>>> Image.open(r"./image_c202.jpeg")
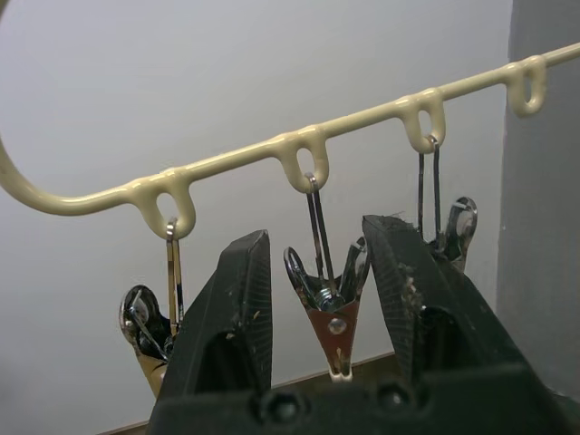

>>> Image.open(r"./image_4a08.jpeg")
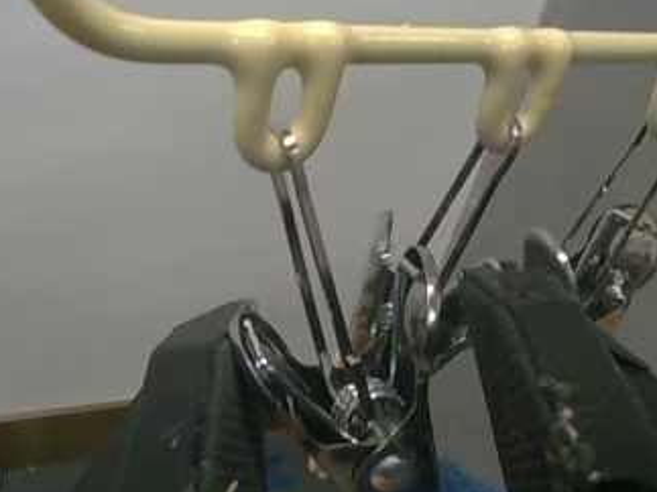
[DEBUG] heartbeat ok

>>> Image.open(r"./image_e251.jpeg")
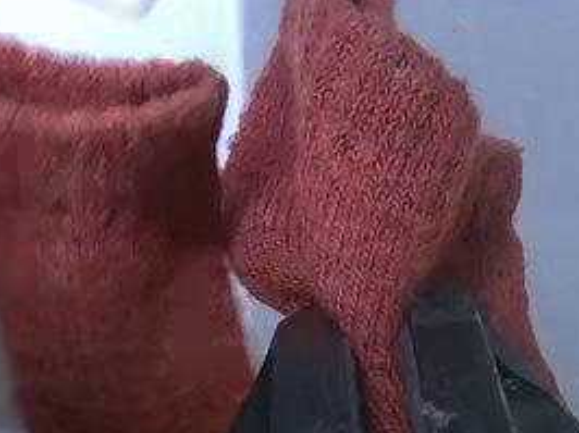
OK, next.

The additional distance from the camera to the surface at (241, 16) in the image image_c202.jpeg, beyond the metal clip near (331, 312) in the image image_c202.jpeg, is 56.7 centimeters.
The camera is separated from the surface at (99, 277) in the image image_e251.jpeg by 10.1 centimeters.
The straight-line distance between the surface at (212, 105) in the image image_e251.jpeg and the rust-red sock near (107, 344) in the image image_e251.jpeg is 3.3 centimeters.
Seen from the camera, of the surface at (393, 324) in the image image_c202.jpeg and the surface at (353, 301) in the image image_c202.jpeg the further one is the surface at (353, 301) in the image image_c202.jpeg.
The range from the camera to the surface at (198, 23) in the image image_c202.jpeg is 68.3 centimeters.
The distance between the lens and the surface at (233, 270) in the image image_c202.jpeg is 8.3 centimeters.
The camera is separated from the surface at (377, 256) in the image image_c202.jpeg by 9.2 centimeters.
